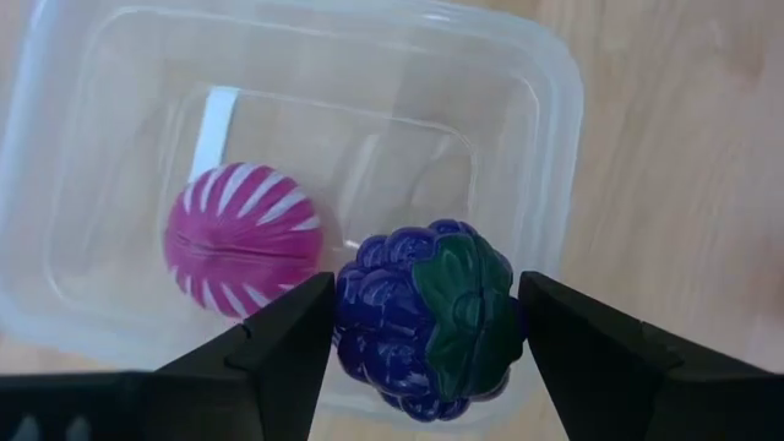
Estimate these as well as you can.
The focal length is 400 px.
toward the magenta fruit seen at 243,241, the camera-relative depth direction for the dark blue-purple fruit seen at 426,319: farther
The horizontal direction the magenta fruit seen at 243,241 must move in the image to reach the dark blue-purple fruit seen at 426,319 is right.
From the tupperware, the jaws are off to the left as seen in the photo.
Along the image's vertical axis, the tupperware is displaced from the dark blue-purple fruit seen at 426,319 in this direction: up.
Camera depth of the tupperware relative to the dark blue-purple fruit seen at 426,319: farther.
